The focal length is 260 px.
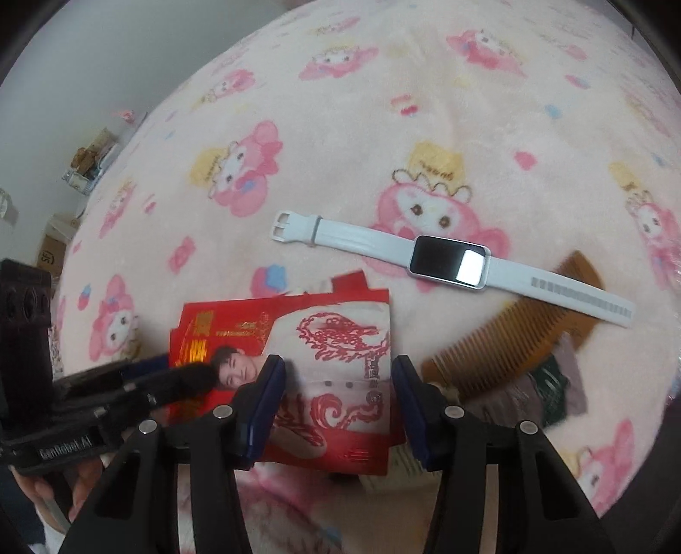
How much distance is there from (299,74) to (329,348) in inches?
10.64

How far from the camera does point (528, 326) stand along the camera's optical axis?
0.353 feet

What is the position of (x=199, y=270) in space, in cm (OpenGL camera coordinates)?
(-10.8, 0.6, -18.2)

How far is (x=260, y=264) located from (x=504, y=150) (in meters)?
0.18

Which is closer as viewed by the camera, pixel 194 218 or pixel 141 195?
pixel 194 218

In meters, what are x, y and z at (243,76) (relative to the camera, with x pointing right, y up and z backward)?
(-0.129, 0.276, -0.267)

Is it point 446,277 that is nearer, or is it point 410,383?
point 410,383

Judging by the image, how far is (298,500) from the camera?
107 mm

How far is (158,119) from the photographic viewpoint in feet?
1.17

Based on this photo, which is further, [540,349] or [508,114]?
[508,114]

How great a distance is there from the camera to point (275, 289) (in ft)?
0.51

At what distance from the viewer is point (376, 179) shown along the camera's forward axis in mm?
158

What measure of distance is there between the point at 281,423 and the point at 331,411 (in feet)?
0.08

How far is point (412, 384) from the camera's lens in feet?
0.29

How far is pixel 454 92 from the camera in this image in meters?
0.16

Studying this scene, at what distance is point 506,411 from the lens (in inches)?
3.78

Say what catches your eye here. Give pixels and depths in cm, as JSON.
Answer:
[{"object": "white smartwatch", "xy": [444, 260], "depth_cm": 13.1}, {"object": "brown comb", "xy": [513, 338], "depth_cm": 10.9}]

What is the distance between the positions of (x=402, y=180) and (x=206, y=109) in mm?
277
